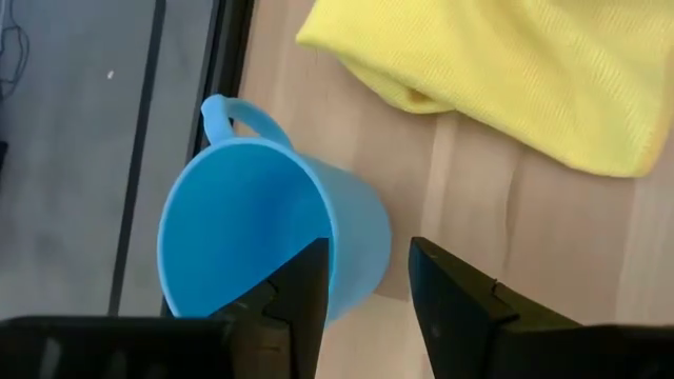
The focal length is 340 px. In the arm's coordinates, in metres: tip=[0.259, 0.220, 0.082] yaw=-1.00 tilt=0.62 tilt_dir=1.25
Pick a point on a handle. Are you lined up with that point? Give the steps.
Handle: at (223, 108)
Where the gripper would land if lowered straight down: (421, 245)
Offset right in the picture ~ -0.062 m
Offset up in the picture ~ 0.057 m
Picture right, in the arm's axes = (cos(yaw), sin(yaw)) = (cos(-1.00), sin(-1.00)) = (0.540, -0.841)
Picture up, in the arm's axes = (-sin(yaw), cos(yaw)) = (0.841, 0.540)
Move = offset right * picture right + offset up * picture up = -0.062 * (0.540, -0.841) + 0.057 * (0.841, 0.540) = (0.014, 0.083) m
Goal = tip + move = (0.259, 0.220) + (0.014, 0.083) = (0.273, 0.303) m
Length of the move = sqrt(0.014**2 + 0.083**2) = 0.084 m
Lined up (within 0.02 m)? 0.084 >= 0.02, so no
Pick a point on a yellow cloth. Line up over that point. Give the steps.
Yellow cloth: at (551, 67)
Where the gripper would land if lowered straight down: (421, 245)
Offset right in the picture ~ 0.064 m
Offset up in the picture ~ 0.080 m
Picture right, in the arm's axes = (cos(yaw), sin(yaw)) = (cos(-1.00), sin(-1.00)) = (0.540, -0.841)
Picture up, in the arm's axes = (-sin(yaw), cos(yaw)) = (0.841, 0.540)
Move = offset right * picture right + offset up * picture up = 0.064 * (0.540, -0.841) + 0.080 * (0.841, 0.540) = (0.102, -0.011) m
Goal = tip + move = (0.259, 0.220) + (0.102, -0.011) = (0.361, 0.209) m
Length of the move = sqrt(0.102**2 + (-0.011)**2) = 0.103 m
Lined up to begin with (within 0.02 m)? 0.103 >= 0.02, so no
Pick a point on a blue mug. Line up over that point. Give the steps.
Blue mug: at (260, 199)
Where the gripper would land if lowered straight down: (421, 245)
Offset right in the picture ~ -0.081 m
Offset up in the picture ~ 0.024 m
Picture right, in the arm's axes = (cos(yaw), sin(yaw)) = (cos(-1.00), sin(-1.00)) = (0.540, -0.841)
Picture up, in the arm's axes = (-sin(yaw), cos(yaw)) = (0.841, 0.540)
Move = offset right * picture right + offset up * picture up = -0.081 * (0.540, -0.841) + 0.024 * (0.841, 0.540) = (-0.024, 0.081) m
Goal = tip + move = (0.259, 0.220) + (-0.024, 0.081) = (0.235, 0.301) m
Length of the move = sqrt((-0.024)**2 + 0.081**2) = 0.084 m
Lined up to begin with (within 0.02 m)? 0.084 >= 0.02, so no
